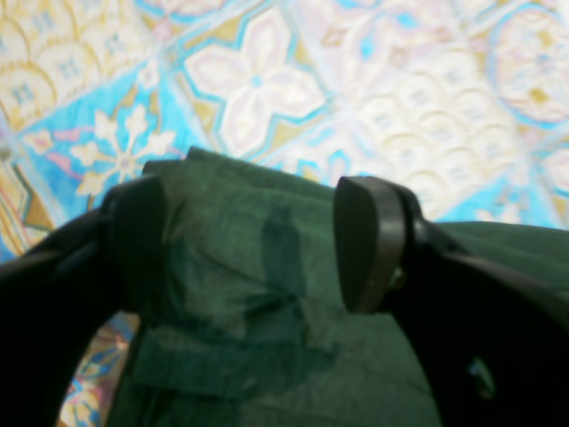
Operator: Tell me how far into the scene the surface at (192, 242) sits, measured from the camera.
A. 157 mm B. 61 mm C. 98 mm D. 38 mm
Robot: A
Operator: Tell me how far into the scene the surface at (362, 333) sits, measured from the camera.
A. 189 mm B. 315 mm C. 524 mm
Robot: A
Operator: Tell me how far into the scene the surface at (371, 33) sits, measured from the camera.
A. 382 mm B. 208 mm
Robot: B
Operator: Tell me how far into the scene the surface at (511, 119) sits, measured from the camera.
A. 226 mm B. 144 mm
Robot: A
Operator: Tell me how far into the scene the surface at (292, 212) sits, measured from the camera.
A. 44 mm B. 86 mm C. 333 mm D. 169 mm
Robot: D
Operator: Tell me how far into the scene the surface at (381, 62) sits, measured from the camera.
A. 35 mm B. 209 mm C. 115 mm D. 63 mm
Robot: B
